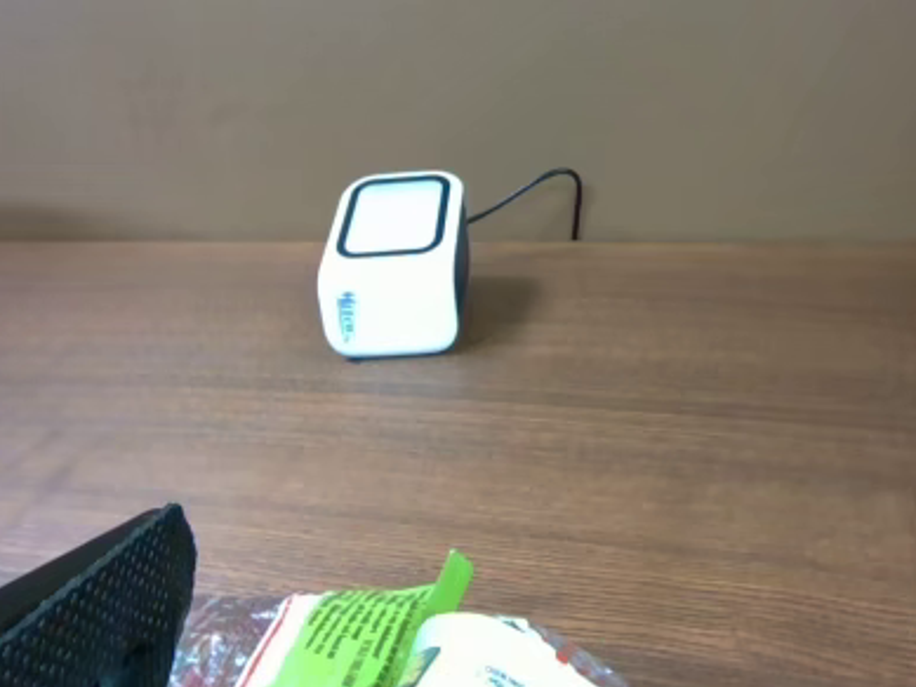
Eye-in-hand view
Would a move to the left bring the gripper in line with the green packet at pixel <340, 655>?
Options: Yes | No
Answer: Yes
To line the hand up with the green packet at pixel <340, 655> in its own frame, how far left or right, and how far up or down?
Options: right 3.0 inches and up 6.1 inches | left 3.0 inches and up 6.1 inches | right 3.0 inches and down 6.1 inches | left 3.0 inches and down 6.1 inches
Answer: left 3.0 inches and down 6.1 inches
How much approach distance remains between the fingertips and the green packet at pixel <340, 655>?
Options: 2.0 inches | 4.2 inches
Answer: 4.2 inches
